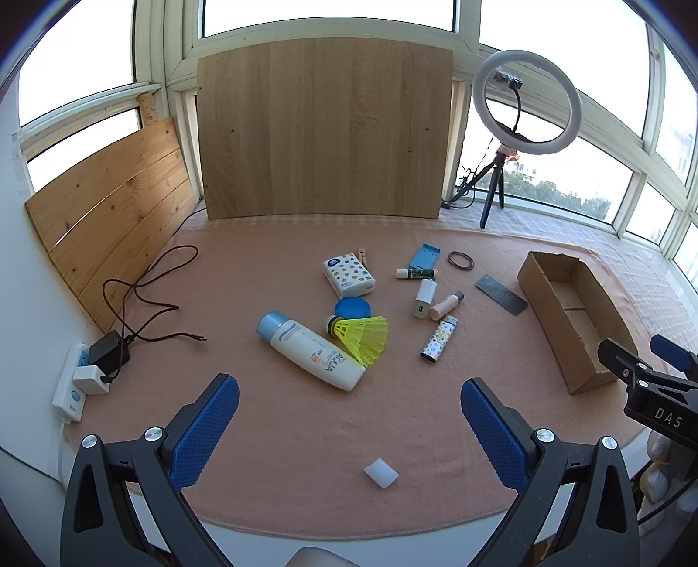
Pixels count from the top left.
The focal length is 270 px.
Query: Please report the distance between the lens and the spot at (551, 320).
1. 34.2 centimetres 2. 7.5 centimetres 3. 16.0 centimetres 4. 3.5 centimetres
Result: 1
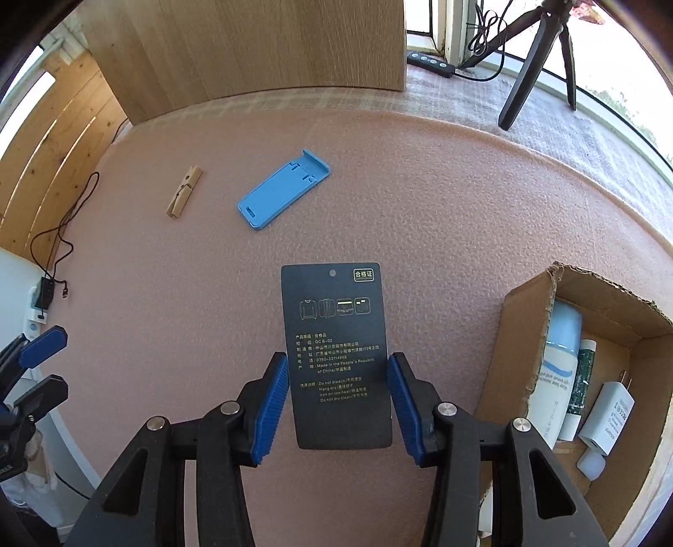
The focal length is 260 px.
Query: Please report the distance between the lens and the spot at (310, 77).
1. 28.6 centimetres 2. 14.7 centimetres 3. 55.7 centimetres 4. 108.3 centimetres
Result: 1
